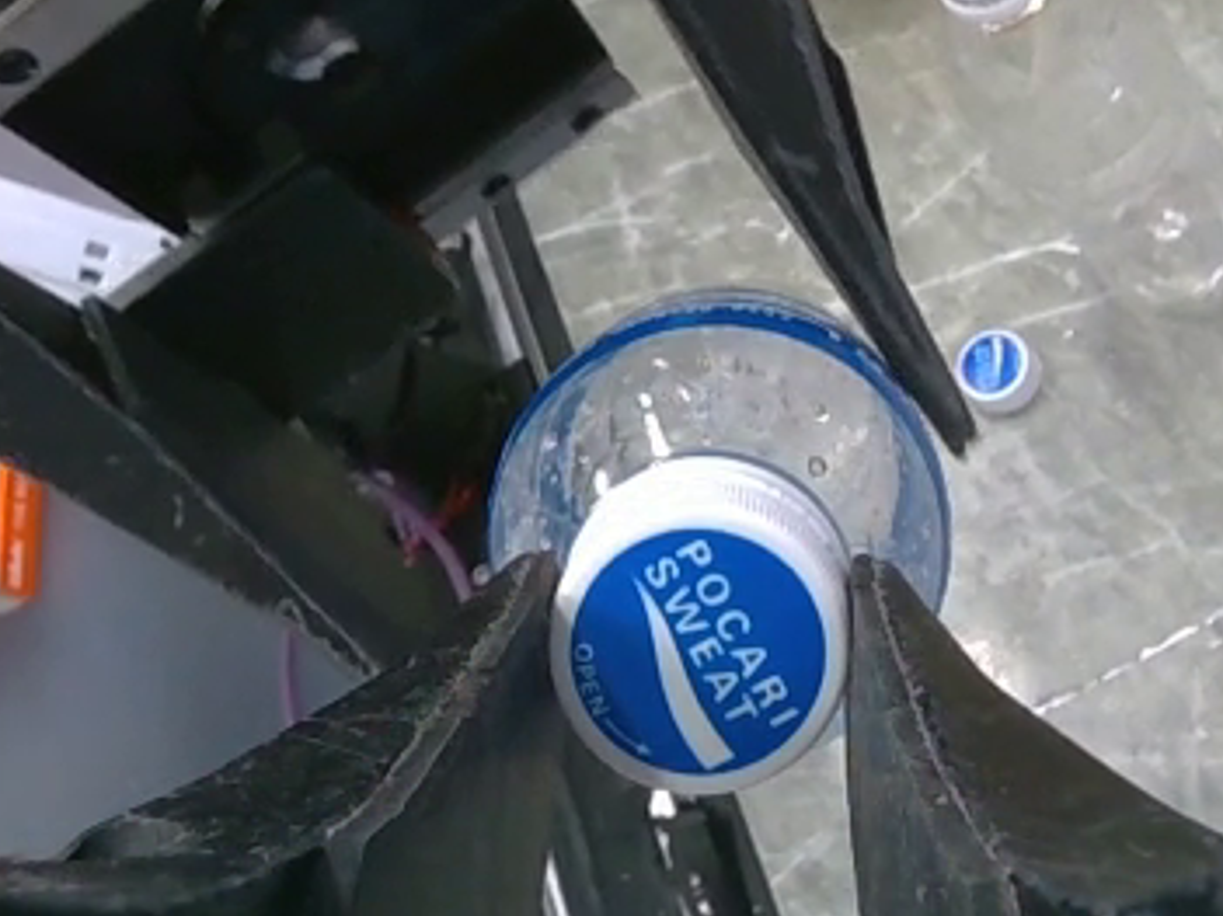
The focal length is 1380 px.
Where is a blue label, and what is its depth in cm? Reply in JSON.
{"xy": [698, 635], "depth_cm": 13.1}
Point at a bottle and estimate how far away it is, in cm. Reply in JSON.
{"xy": [649, 478], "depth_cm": 13.7}
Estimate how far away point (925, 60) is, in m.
0.61
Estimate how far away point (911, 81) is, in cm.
61.3
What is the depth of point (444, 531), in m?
0.65
